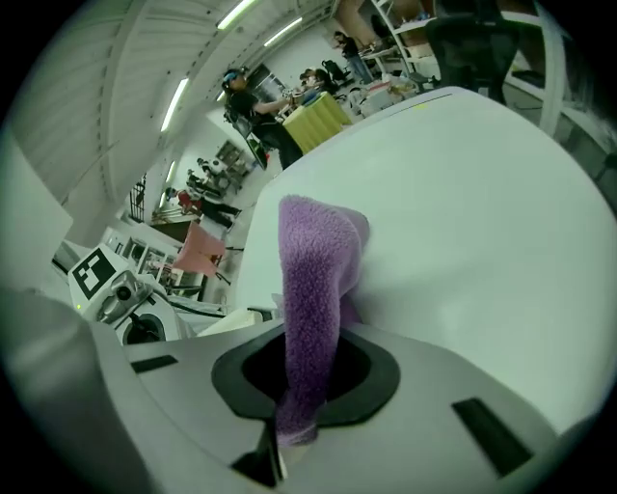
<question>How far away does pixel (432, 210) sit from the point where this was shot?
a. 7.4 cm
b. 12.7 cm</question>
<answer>b</answer>
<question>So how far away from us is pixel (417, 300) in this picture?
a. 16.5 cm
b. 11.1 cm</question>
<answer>b</answer>
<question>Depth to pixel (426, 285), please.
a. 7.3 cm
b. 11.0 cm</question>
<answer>b</answer>
